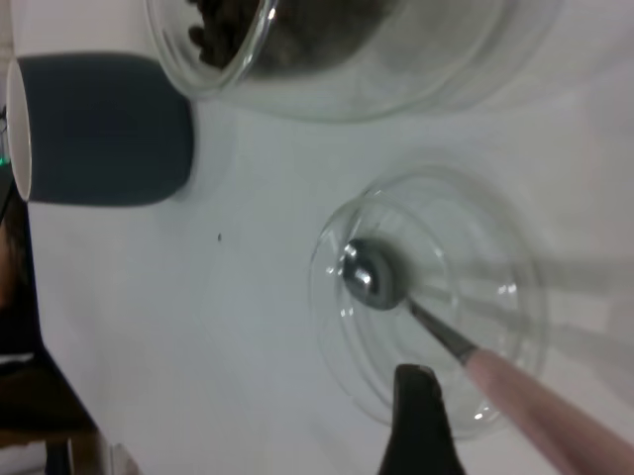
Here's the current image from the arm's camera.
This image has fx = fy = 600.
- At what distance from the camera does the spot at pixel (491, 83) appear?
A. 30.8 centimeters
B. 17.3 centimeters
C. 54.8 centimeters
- B.
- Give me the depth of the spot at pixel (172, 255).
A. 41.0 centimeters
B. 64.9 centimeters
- A.
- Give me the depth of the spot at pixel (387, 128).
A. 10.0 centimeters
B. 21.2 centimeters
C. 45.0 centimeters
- B.
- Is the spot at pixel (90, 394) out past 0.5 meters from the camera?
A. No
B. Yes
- B.
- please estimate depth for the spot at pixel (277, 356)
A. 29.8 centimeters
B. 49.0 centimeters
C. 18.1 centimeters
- A.
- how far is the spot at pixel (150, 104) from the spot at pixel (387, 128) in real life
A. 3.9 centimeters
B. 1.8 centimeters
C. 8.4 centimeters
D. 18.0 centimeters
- D.
